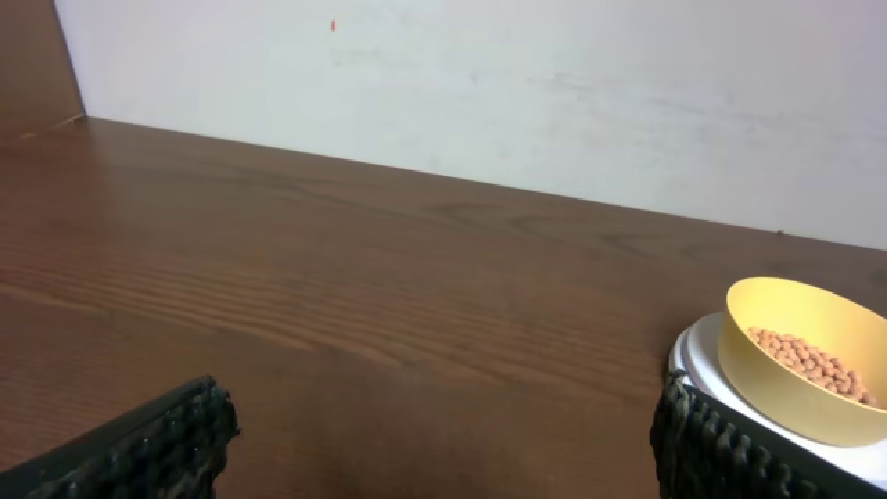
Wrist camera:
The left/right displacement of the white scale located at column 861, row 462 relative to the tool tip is 0.24 m right.
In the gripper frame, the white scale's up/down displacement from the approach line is 0.15 m down.
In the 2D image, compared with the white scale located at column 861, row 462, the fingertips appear higher.
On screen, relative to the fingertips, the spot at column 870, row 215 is higher.
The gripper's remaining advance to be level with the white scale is 0.11 m.
